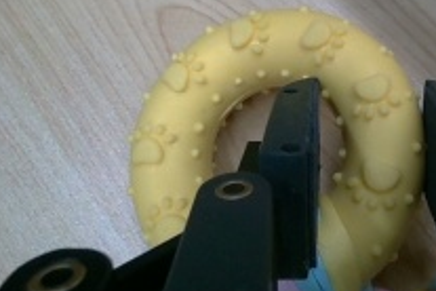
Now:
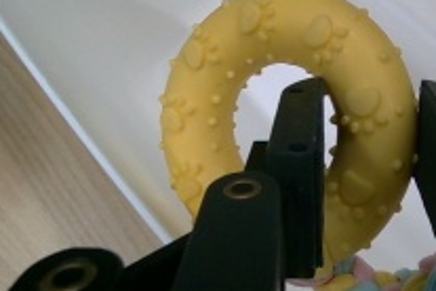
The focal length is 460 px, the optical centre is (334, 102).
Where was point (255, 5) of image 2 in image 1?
moved
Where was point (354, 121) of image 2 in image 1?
moved
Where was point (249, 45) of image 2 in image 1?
moved
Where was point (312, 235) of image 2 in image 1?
on the gripper
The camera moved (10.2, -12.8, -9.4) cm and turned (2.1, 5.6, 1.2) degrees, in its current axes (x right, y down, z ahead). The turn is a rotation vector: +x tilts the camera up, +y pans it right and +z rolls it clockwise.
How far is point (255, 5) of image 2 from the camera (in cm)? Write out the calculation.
In image 1: it moved, so can't triangulate
Estimated depth: about 10.0 cm
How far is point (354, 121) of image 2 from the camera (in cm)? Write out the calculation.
In image 1: it moved, so can't triangulate
Estimated depth: about 9.8 cm
